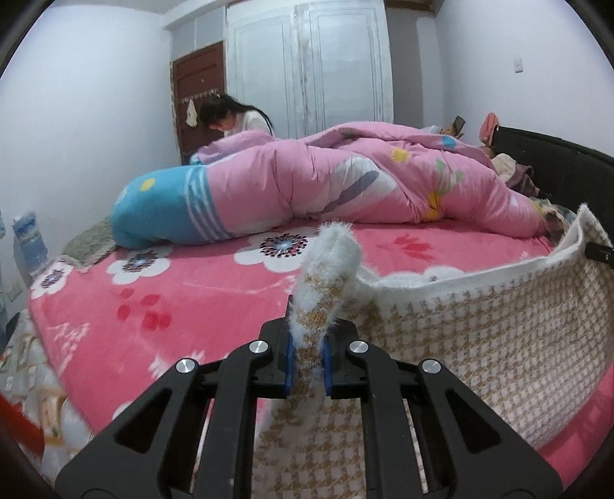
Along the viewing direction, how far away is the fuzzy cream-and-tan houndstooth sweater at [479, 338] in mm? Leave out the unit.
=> 113
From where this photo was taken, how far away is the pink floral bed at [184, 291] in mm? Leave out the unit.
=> 453
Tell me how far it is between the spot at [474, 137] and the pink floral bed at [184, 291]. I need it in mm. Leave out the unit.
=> 2599
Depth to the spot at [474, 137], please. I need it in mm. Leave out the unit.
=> 1747
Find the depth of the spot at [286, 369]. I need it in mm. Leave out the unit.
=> 68
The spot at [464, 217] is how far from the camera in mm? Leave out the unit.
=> 652
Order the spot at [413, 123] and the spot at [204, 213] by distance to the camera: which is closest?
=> spot at [204, 213]
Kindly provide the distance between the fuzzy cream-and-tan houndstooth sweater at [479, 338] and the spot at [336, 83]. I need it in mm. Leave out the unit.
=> 2291
